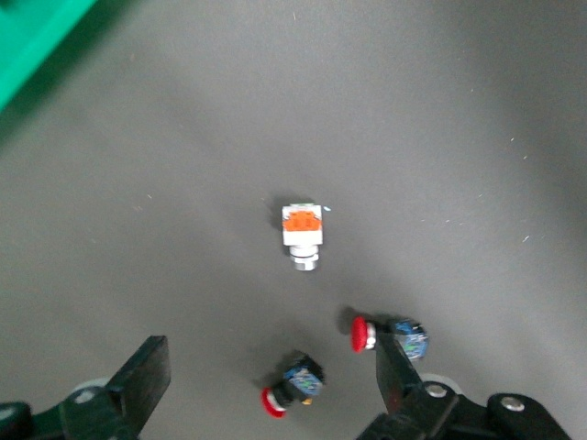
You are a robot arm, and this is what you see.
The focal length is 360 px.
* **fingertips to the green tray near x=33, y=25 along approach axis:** 17.0 centimeters
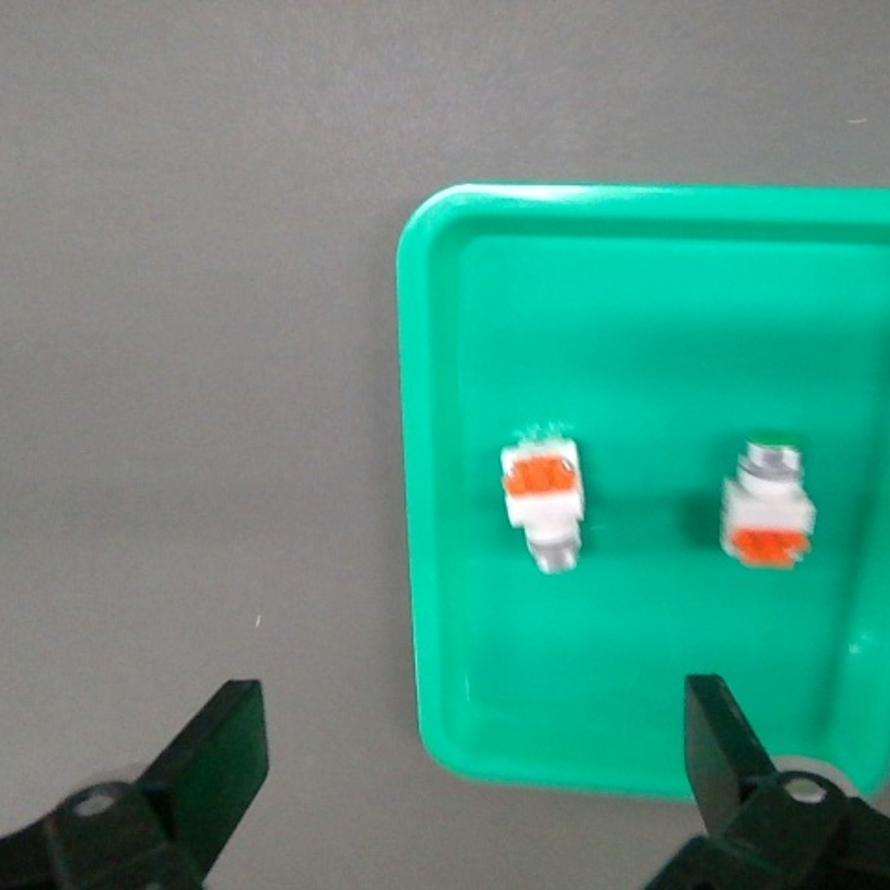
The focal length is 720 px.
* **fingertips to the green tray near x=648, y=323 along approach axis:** 19.6 centimeters
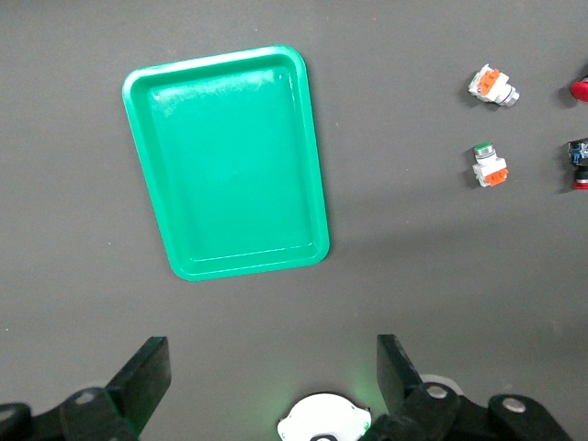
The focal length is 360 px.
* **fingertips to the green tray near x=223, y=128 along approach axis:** 39.4 centimeters
